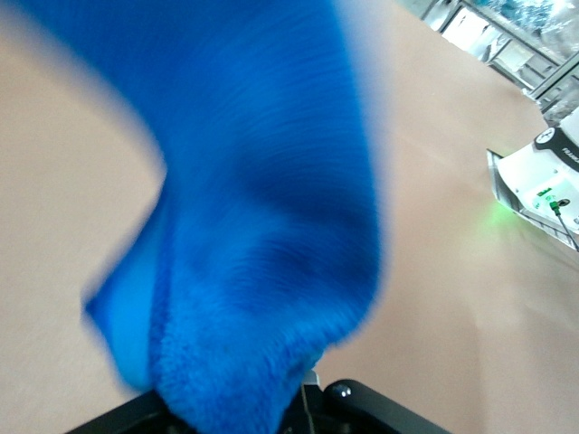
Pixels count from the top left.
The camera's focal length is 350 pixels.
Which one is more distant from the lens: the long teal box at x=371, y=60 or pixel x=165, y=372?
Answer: Long teal box not visible.
Pixel x=404, y=24 from the blue cloth at x=262, y=234, distance?
Answer: 127.6 cm.
